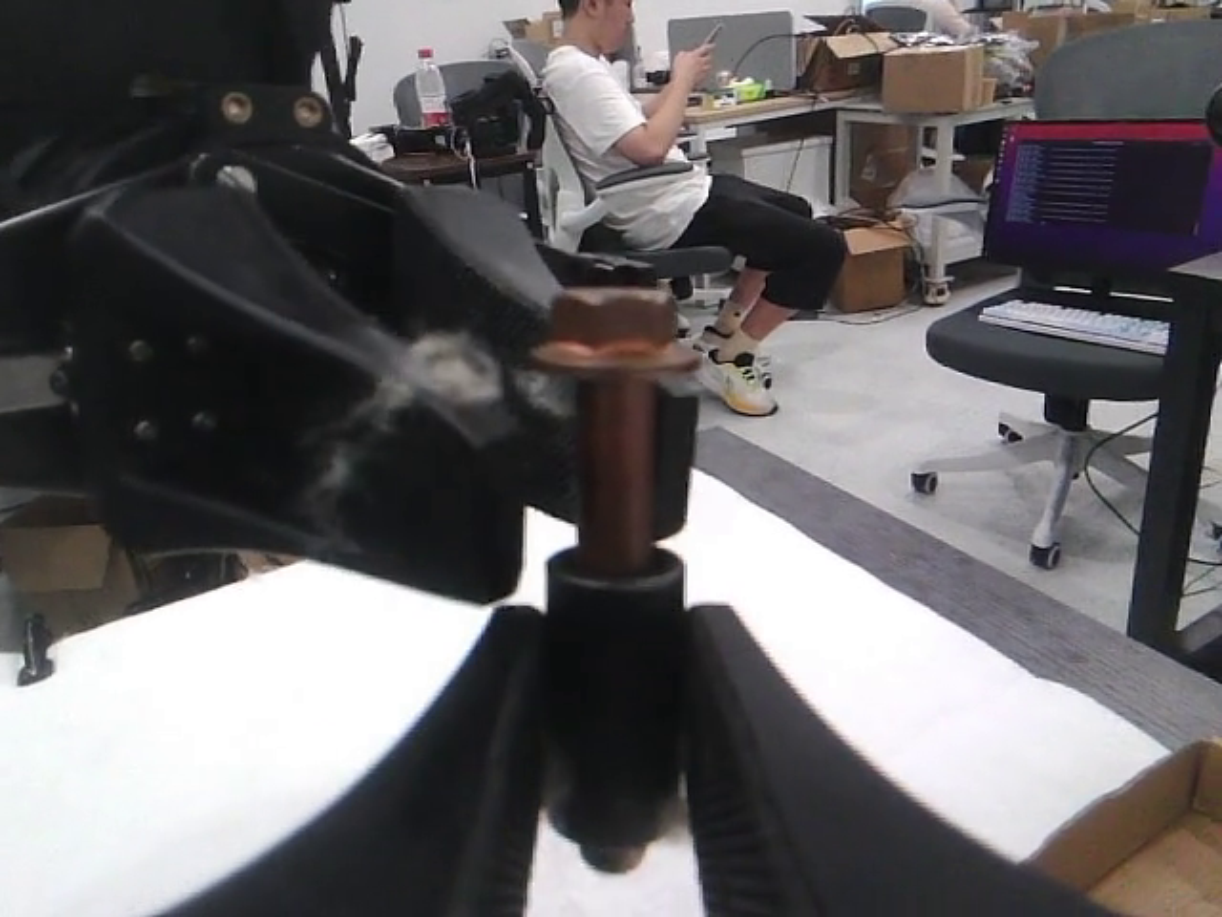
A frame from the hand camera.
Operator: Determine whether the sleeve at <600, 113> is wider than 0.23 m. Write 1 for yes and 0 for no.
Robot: 0
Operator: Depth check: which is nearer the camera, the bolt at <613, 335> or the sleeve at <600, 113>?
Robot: the bolt
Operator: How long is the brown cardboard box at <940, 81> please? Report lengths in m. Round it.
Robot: 0.3 m
